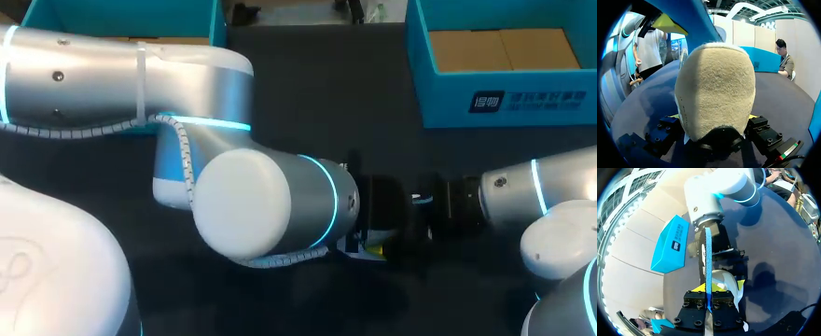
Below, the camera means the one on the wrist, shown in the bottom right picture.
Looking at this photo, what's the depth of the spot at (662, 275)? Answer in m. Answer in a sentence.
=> The distance between the lens and the spot at (662, 275) is 1.452 metres.
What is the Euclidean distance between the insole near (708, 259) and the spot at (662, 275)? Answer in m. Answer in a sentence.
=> Measured in 3D, the distance from the insole near (708, 259) to the spot at (662, 275) is 1.812 metres.
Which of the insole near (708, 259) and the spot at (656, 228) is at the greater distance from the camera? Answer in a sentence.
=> Of the two, the insole near (708, 259) and the spot at (656, 228), the farther is the spot at (656, 228).
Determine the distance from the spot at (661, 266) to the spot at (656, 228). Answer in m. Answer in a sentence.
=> Going straight from the spot at (661, 266) to the spot at (656, 228) covers 1.928 metres.
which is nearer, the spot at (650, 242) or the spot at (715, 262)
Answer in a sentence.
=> When the spot at (650, 242) and the spot at (715, 262) are compared by distance to the camera, the closer is the spot at (715, 262).
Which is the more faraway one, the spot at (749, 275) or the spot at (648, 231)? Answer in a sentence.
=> Of the pair the spot at (749, 275) and the spot at (648, 231), the one farther out is the spot at (648, 231).
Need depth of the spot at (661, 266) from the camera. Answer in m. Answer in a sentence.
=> Looking through the camera, the spot at (661, 266) is about 0.383 metres away.
